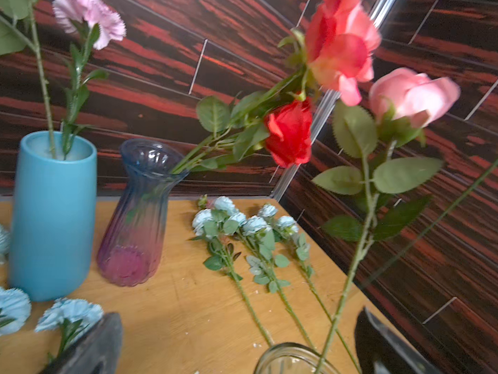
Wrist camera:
Prompt: Which item is closer to the fingertips of the robot's gripper, the blue vase near <56, 184> or the red rose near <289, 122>?
Response: the red rose

Prompt: Based on this photo, does the end effector appear left of the purple vase near <129, 253>?
Response: nope

Prompt: Against the purple vase near <129, 253>, is the red rose nearer to or farther from the camera? Reply closer or farther.
Response: closer

